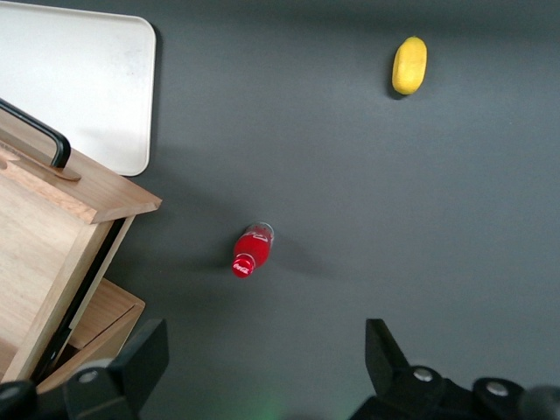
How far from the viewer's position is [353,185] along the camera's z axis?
0.60 metres

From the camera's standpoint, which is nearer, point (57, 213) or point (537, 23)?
point (57, 213)

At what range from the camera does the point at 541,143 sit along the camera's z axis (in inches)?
22.96

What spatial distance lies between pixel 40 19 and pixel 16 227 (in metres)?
0.40

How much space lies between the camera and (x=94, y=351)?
1.600 ft

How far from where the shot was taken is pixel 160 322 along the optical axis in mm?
135

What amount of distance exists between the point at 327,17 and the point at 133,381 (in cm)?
60.4

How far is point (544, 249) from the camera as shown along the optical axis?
0.61 meters

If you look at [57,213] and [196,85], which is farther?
[196,85]

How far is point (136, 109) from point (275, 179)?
0.28 metres

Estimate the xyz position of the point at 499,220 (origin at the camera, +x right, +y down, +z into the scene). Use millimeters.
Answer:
(390, 17, 606)

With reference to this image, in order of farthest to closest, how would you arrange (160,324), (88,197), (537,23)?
(537,23) > (88,197) > (160,324)

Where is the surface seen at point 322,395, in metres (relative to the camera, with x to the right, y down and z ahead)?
(0.077, 0.370, 0.671)

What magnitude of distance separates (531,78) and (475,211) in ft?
0.79

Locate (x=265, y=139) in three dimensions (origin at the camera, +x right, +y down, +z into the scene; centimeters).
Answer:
(-3.3, -12.6, 59.8)

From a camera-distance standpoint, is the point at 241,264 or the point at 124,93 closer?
the point at 241,264

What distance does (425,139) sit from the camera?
588 millimetres

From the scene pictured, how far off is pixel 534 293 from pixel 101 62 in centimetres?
89.4

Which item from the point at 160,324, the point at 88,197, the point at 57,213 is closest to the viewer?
the point at 160,324

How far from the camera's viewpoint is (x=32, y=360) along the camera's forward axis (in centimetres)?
35.8

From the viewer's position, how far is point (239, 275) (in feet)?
1.46

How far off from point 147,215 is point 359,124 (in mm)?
419

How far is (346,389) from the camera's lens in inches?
26.29
